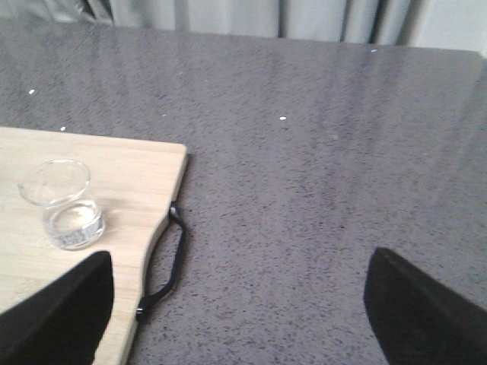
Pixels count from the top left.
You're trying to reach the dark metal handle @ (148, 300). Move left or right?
Left.
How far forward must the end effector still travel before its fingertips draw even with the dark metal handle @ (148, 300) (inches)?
5.3 in.
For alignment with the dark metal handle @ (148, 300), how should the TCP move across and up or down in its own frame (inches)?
2.9 in to the left; 4.7 in down.
